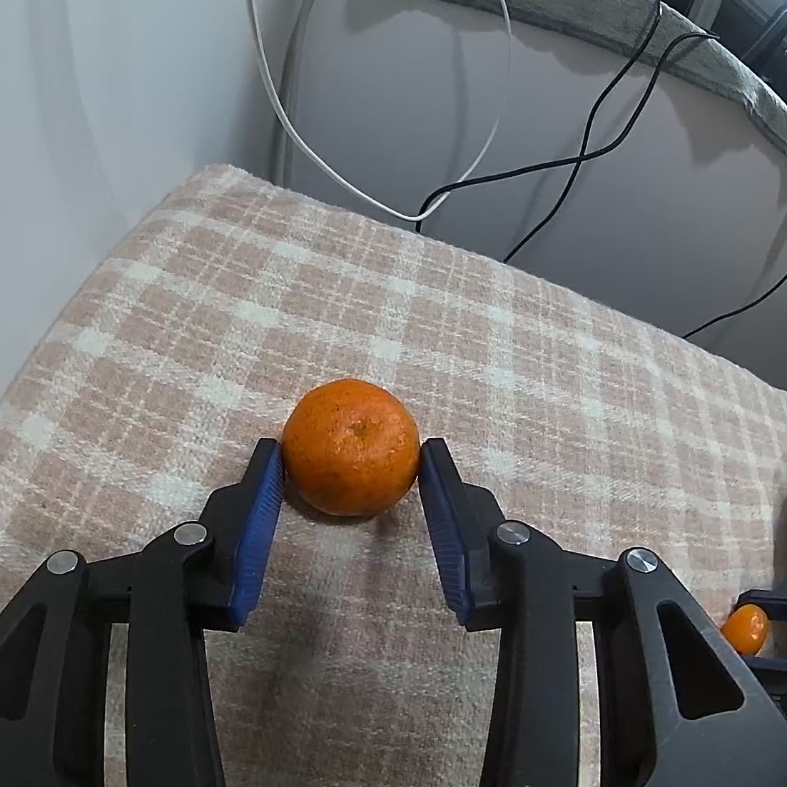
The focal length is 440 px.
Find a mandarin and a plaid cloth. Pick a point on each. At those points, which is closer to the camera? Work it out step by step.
Mandarin: at (352, 447), depth: about 10.7 cm
Plaid cloth: at (539, 364), depth: about 18.2 cm
Compare the depths: 10.7 < 18.2
Answer: mandarin
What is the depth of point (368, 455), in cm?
10.7
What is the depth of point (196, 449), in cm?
12.6
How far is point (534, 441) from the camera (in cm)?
15.5
